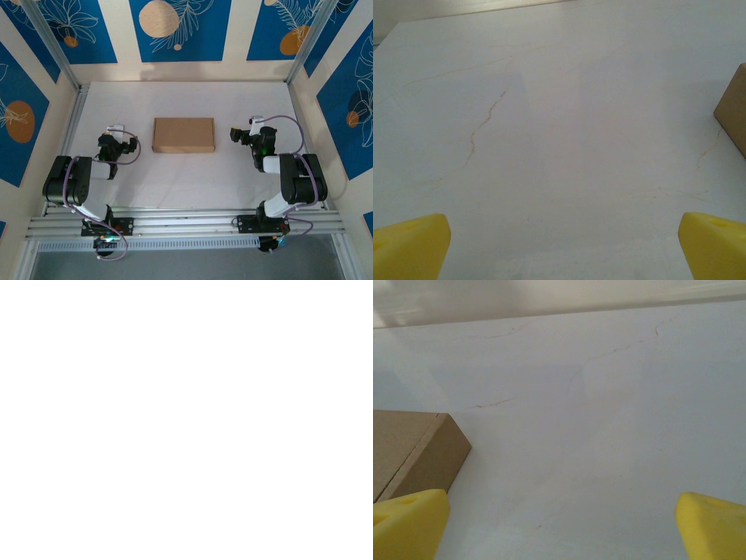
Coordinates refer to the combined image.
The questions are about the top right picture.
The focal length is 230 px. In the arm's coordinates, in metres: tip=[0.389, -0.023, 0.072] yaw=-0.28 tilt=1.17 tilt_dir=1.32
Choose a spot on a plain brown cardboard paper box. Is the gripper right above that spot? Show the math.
Plain brown cardboard paper box: pixel (734, 110)
Spot straight below the gripper: (570, 261)
Offset right in the image ~ 0.130 m
Offset up in the image ~ 0.095 m
Image right, in the arm's axes = (cos(yaw), sin(yaw)) = (cos(-0.28), sin(-0.28)) = (0.961, -0.276)
Image up, in the arm's axes = (-sin(yaw), cos(yaw)) = (0.276, 0.961)
Move = offset right * image right + offset up * image up = 0.130 * (0.961, -0.276) + 0.095 * (0.276, 0.961) = (0.151, 0.055) m
New position = tip + move = (0.389, -0.023) + (0.151, 0.055) = (0.540, 0.032) m
Distance to move = sqrt(0.151**2 + 0.055**2) = 0.161 m
Lined up (within 0.02 m)? 0.161 >= 0.02, so no
